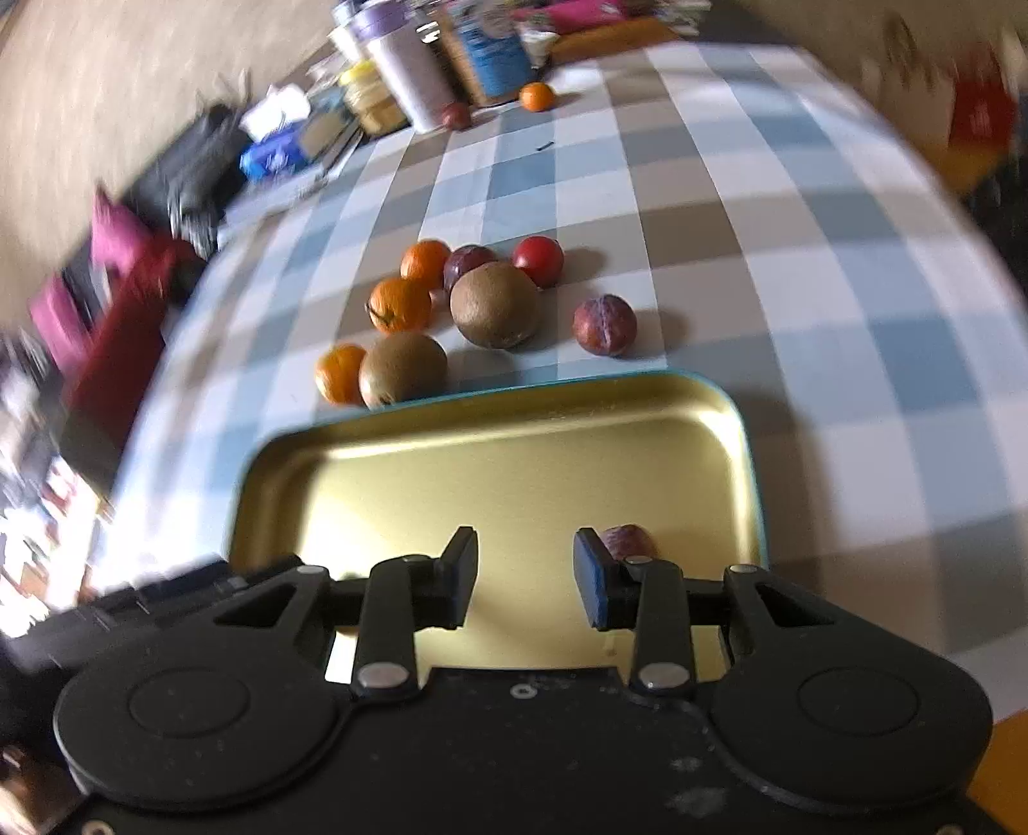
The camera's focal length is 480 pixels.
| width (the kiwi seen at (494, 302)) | 5.5 centimetres |
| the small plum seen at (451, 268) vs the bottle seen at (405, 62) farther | the bottle |
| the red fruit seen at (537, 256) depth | 29.8 centimetres |
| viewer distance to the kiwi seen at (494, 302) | 27.1 centimetres |
